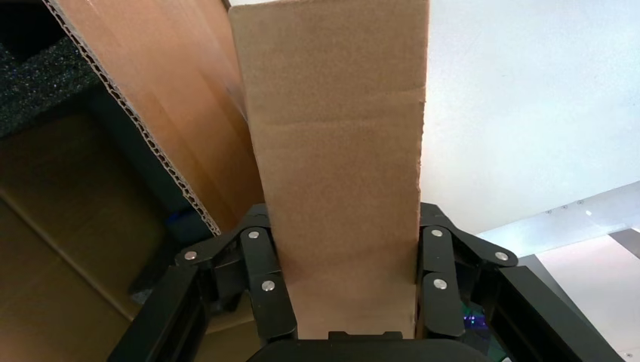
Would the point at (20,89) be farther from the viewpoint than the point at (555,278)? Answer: Nope
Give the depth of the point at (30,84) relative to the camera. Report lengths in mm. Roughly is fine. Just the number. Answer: 275
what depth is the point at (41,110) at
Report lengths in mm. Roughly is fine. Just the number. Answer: 286
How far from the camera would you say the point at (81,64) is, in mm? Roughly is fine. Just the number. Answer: 267
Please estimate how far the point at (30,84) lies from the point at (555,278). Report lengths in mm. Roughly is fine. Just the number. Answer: 1056
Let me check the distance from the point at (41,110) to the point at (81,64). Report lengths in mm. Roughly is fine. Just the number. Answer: 63
